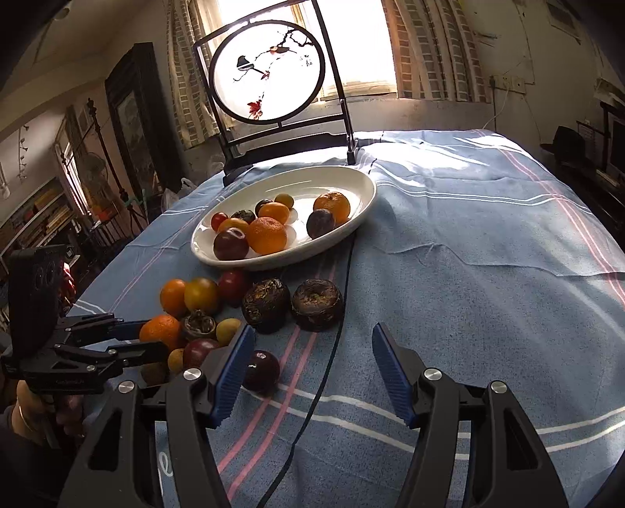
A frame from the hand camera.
How far back from the lens is the mandarin near (158, 327)?
17.0 cm
depth from camera for the small dark plum near (261, 371)
14.0 cm
Please give distance of the small dark plum near (261, 371) from the white plate near (353, 183).
28.3 cm
What is the distance between the spot at (381, 269) and the black-framed round painted screen near (270, 70), measured point to point?
56.3 cm
